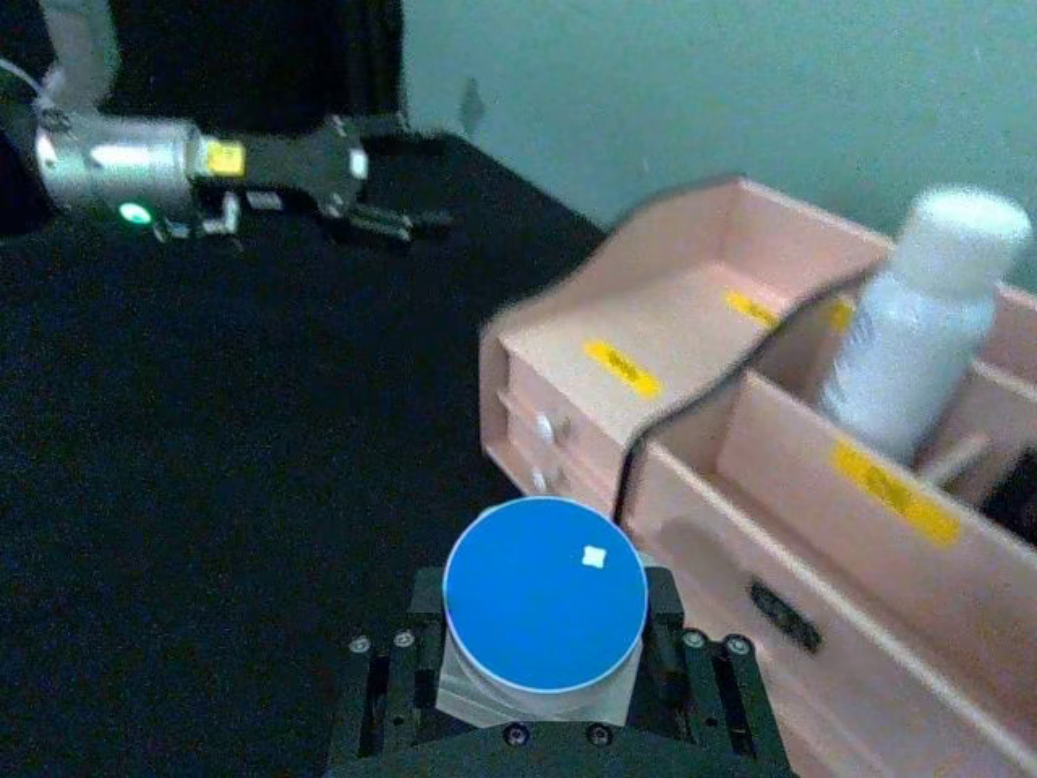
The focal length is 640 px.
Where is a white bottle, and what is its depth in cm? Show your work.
Pixel: (924, 320)
Endpoints: (855, 435), (992, 194)
Apparent size = √((992 - 855)² + (435 - 194)²) = 277 px
Physical size ≈ 9.8 cm
Distance from the camera = focal length · physical size / apparent size = 640 · 9.8 / 277 = 22.6 cm
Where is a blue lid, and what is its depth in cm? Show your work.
Pixel: (545, 584)
Endpoints: (444, 595), (647, 595)
Apparent size = 647 - 444 = 203 px
Physical size ≈ 4.7 cm
Distance from the camera = focal length · physical size / apparent size = 640 · 4.7 / 203 = 14.8 cm
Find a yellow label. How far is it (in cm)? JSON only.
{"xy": [942, 527], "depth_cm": 22.6}
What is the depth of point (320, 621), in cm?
29.6
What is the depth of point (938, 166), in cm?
36.2
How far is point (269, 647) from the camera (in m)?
0.28
